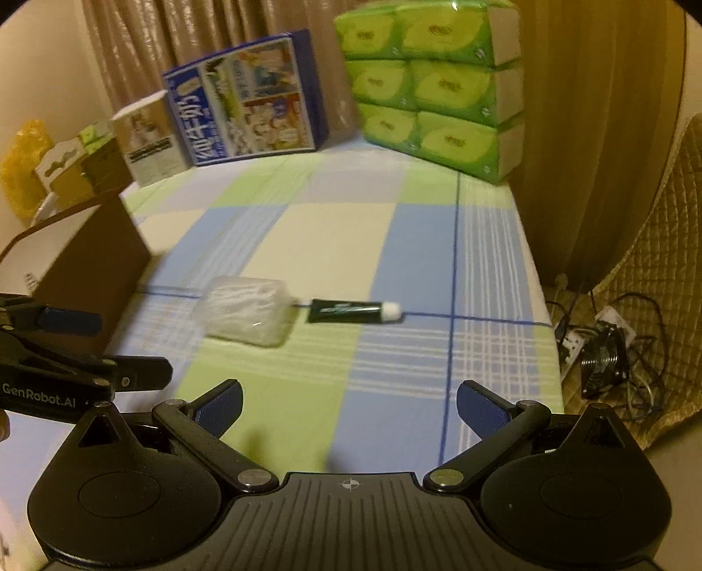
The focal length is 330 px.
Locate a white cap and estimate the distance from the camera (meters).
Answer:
(392, 312), 0.276 meters

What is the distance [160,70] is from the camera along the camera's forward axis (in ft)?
3.75

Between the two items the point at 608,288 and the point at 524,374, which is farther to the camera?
the point at 608,288

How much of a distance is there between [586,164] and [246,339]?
0.73m

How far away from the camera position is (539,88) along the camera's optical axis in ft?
1.48

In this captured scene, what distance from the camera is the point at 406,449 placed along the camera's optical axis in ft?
0.68

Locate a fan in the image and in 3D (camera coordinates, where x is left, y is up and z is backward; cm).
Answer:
(606, 352), at (-46.8, -8.8, -46.4)

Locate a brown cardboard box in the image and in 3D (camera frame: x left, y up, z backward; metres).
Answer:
(88,268), at (0.296, 0.040, -0.280)

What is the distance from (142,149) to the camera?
21.33 inches

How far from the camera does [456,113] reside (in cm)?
36.7

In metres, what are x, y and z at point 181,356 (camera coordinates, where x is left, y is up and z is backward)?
(0.165, -0.051, -0.285)

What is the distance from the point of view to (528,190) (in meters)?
0.62

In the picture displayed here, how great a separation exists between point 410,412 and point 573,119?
65.0 centimetres

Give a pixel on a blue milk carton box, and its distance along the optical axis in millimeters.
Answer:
[250, 97], 473 millimeters

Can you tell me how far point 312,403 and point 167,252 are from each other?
12.67 inches

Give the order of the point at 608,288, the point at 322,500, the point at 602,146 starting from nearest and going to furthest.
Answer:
the point at 322,500 → the point at 602,146 → the point at 608,288

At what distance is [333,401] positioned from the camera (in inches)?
9.45

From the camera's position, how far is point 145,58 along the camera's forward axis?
44.69 inches

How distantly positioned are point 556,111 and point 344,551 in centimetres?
72.8

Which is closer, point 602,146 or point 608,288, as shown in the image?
point 602,146

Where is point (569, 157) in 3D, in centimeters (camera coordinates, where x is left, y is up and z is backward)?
(-46.4, 31.1, -53.3)
